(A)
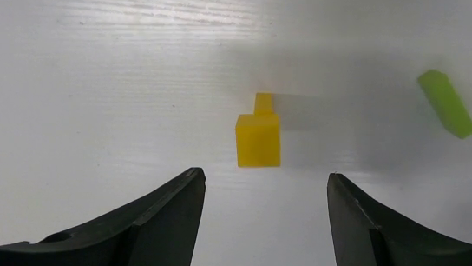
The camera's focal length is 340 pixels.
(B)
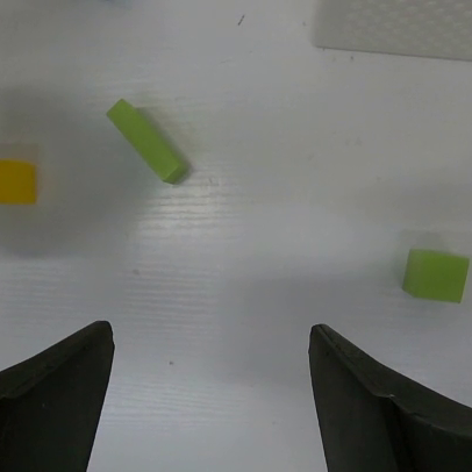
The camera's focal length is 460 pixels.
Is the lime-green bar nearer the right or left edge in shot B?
left
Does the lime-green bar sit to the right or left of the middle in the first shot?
right
